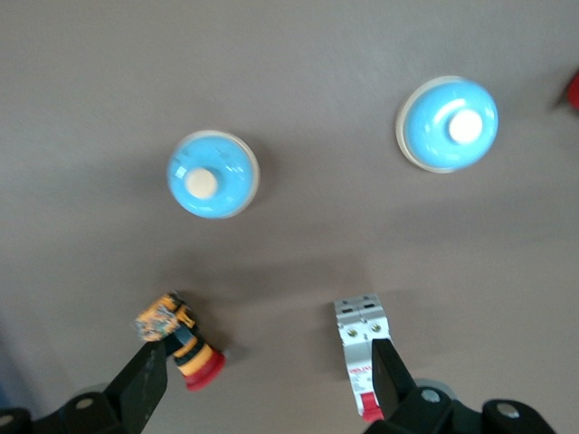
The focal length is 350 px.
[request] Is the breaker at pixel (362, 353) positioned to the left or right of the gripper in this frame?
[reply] right
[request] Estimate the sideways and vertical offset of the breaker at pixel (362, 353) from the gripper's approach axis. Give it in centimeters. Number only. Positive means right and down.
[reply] (6.2, 4.5)
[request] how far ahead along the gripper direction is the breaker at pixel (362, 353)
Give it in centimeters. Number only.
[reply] 7.7
